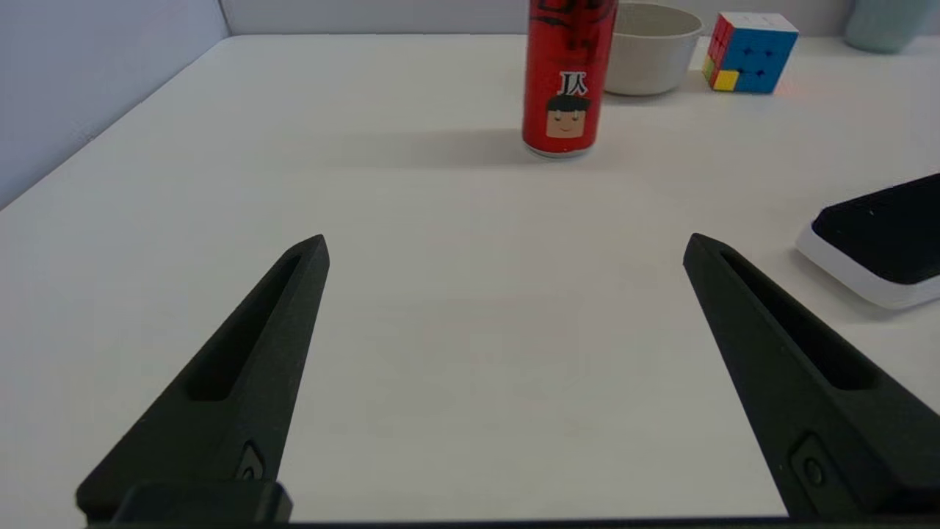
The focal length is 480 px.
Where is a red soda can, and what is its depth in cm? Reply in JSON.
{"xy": [569, 23], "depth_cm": 29.5}
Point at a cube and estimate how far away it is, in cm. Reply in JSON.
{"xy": [752, 42], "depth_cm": 41.4}
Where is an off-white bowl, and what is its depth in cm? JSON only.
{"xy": [667, 23], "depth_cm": 45.8}
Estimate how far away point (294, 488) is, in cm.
17.7
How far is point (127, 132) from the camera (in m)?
0.400
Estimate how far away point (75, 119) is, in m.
0.378
